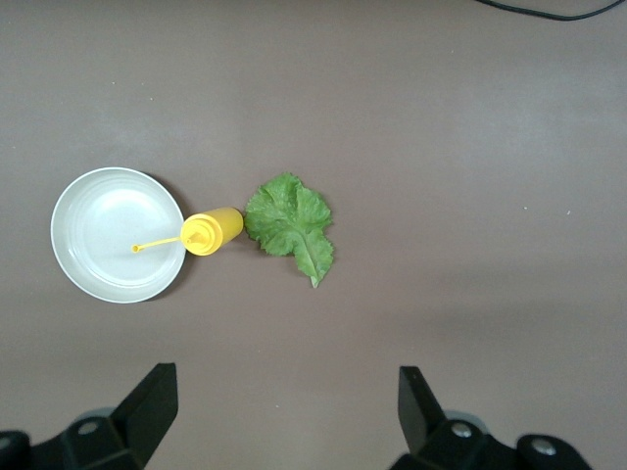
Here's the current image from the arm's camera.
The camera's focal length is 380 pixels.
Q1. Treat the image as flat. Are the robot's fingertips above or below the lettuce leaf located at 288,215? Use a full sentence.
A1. In the image, the robot's fingertips are below the lettuce leaf located at 288,215.

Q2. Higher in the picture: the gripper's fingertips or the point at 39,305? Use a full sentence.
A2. In the picture, the point at 39,305 appears higher than the gripper's fingertips.

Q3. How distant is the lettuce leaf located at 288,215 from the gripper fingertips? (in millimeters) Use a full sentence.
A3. The distance from the fingertips to the lettuce leaf located at 288,215 is 397mm.

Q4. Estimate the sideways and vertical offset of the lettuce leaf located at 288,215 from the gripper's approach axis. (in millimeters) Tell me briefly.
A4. It's 25mm to the left and 45mm up.

